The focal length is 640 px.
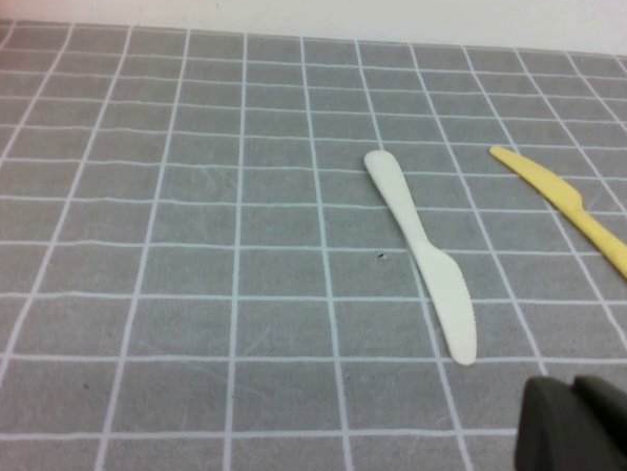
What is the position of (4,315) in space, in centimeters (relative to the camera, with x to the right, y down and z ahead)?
(-14.6, 3.8, 30.3)

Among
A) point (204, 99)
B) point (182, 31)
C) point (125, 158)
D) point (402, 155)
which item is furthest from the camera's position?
point (182, 31)

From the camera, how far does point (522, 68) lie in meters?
0.557

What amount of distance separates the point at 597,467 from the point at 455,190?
341 millimetres

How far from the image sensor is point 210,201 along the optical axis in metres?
0.384

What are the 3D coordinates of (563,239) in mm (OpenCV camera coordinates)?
(151, 2, 387)

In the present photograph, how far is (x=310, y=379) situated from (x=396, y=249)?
0.106 metres

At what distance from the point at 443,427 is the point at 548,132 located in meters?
0.281

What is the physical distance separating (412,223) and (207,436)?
0.179 metres

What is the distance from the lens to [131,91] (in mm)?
468

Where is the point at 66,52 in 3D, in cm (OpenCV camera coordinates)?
(-19.2, -14.2, 50.3)

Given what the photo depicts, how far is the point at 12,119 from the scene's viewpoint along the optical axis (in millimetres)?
427

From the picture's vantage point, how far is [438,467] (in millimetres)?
266

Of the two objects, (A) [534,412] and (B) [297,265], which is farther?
(B) [297,265]

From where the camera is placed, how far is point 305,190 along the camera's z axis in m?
0.401

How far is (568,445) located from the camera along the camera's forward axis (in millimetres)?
88

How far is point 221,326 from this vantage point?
0.312m

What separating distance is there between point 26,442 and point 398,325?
0.579ft

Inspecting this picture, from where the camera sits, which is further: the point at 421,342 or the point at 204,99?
the point at 204,99

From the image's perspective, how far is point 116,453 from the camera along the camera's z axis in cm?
25.7

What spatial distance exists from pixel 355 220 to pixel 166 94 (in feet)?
0.608

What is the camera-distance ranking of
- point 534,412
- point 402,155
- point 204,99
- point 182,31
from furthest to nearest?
1. point 182,31
2. point 204,99
3. point 402,155
4. point 534,412
